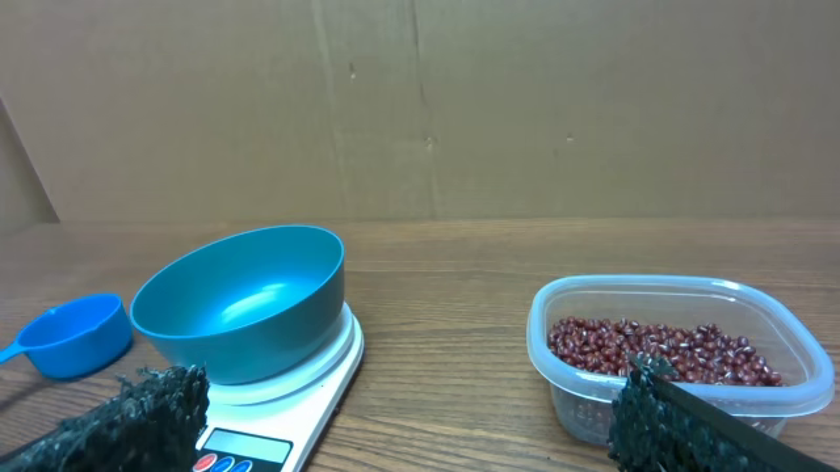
If the scale at 269,414 swapped spots with whatever lies at the centre of the frame, would the scale at 269,414 head right or left? Right.
If the scale at 269,414 were nudged away from the picture's centre line, which way would it travel, left or right? Left.
